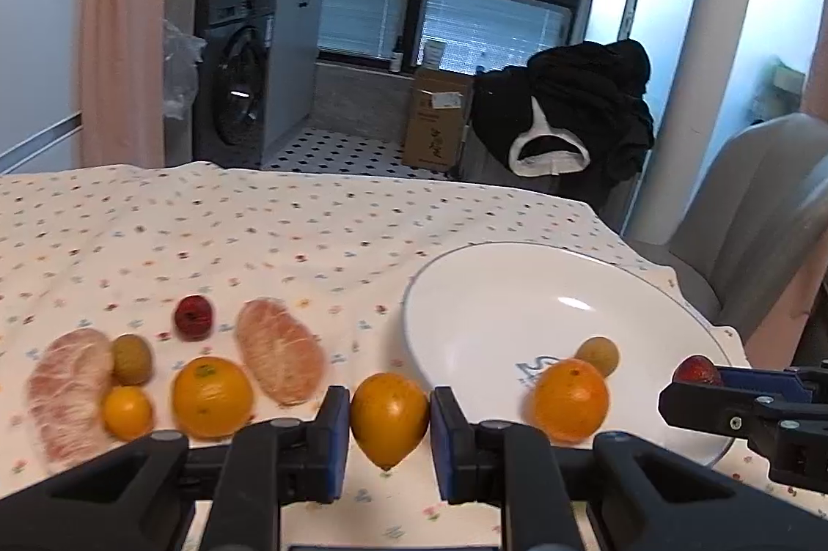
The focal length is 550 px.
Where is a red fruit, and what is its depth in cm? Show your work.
Pixel: (192, 314)
Edge pixels: (193, 295), (193, 341)
Size in the image = 341 − 295 = 46 px
Actual size ≈ 2.6 cm
Distance = focal length × actual size ÷ size in the image = 550 × 2.6 ÷ 46 = 31.1 cm
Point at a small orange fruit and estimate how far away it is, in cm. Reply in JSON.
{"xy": [213, 397], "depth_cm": 22.9}
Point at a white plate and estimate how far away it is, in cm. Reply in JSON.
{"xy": [490, 314], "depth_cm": 33.7}
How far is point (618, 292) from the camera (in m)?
0.357
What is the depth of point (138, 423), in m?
0.224
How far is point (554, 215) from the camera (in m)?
0.526
